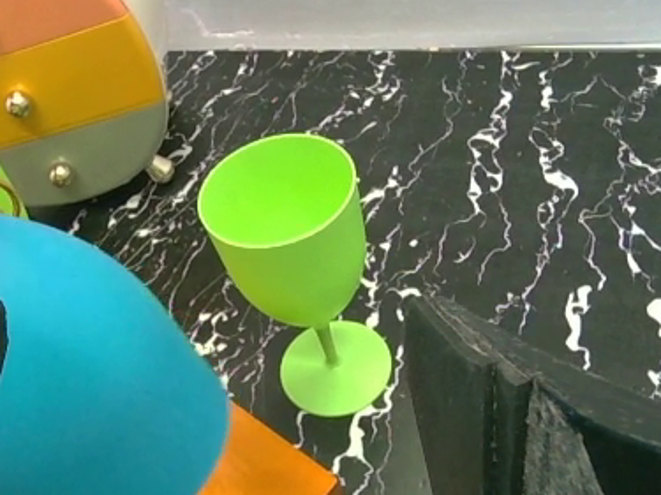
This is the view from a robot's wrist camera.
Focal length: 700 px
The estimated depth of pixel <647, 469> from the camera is 0.07m.
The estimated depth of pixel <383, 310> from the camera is 0.49m.
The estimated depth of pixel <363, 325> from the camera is 0.49m.
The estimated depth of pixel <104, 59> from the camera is 0.52m.
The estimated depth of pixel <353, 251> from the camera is 0.35m.
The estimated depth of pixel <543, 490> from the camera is 0.09m.
